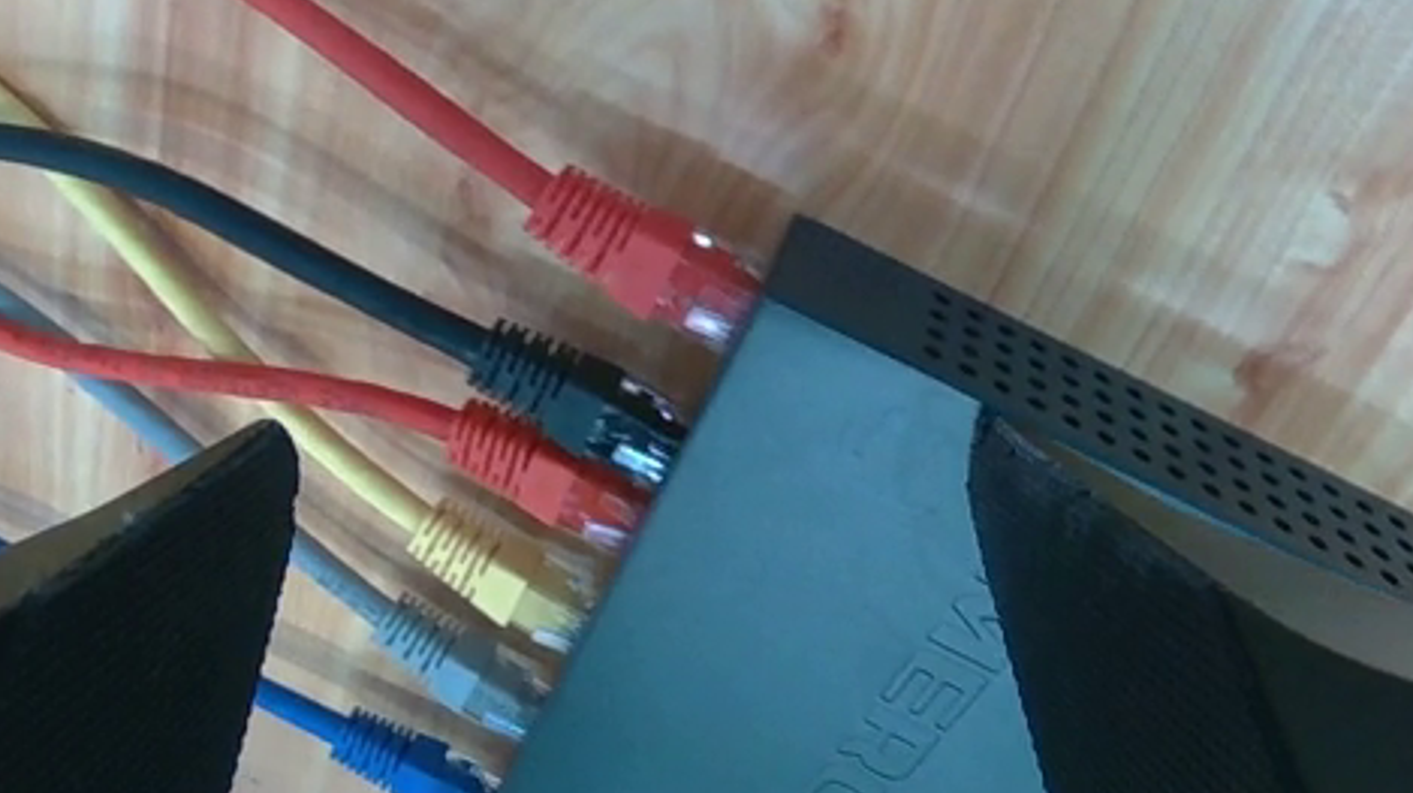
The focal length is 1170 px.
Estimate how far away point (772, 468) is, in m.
0.161
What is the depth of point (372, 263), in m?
0.196
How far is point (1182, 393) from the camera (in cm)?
16.5
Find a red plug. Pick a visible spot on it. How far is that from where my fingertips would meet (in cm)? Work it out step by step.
Where the fingertips would meet: at (634, 450), depth ≈ 14.9 cm
Red plug: at (661, 266), depth ≈ 16.1 cm
Ahead = object depth − fingertip depth = 16.1 − 14.9 = 1.2 cm
Right of the fingertips ≈ 0.4 cm
Down from the fingertips ≈ -2.4 cm
Total distance = √(ahead² + right² + down²) = √(1.2² + 0.4² + (-2.4)²) = 2.7 cm
